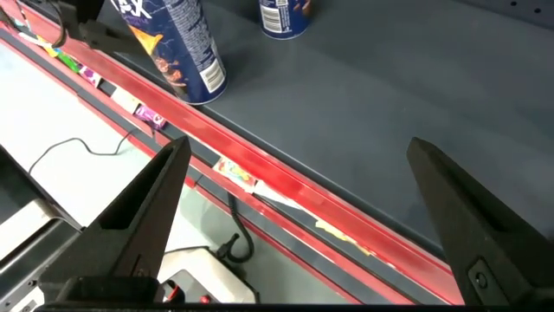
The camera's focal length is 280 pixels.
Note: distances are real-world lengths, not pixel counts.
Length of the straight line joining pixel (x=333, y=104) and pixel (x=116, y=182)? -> ~1336mm.
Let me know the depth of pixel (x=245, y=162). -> ~304mm.
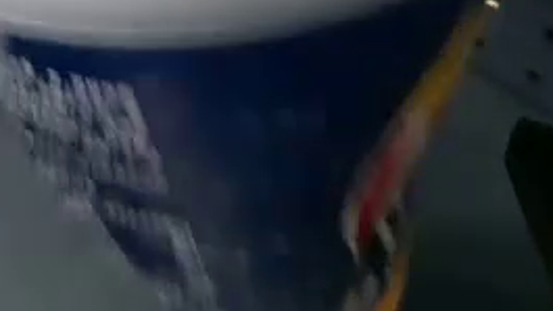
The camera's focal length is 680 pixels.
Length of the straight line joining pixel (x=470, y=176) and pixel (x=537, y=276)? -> ~42mm.
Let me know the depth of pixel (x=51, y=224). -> ~257mm.
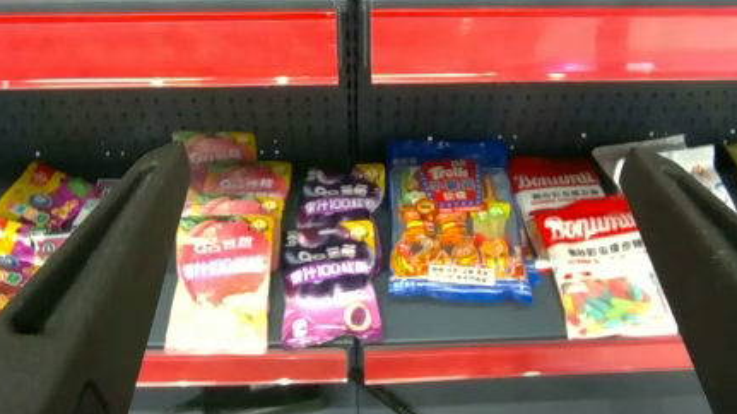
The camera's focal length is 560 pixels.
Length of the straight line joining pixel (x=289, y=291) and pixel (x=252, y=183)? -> ~164mm.
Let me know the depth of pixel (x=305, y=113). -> ~735mm.
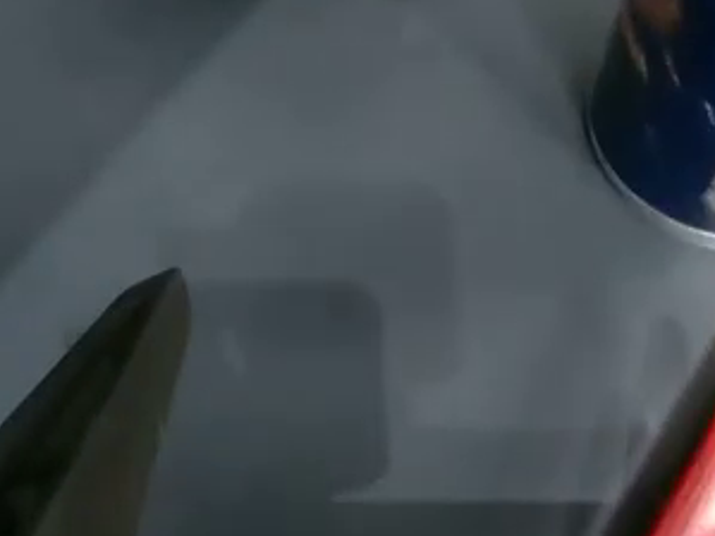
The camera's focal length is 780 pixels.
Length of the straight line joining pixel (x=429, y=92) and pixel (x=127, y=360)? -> ~121mm.
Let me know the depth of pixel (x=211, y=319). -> ~182mm.
